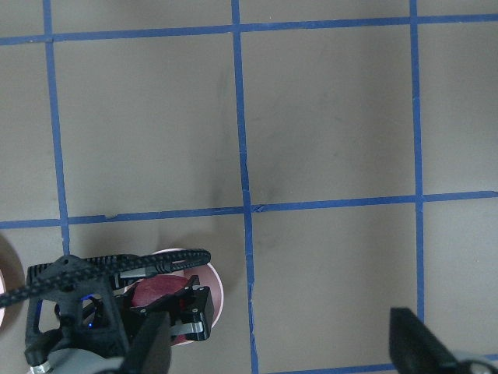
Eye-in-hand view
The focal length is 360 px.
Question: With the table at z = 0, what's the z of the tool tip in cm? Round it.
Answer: 33 centimetres

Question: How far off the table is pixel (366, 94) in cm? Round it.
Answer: 0 centimetres

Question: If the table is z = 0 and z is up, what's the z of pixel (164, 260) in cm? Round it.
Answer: 11 centimetres

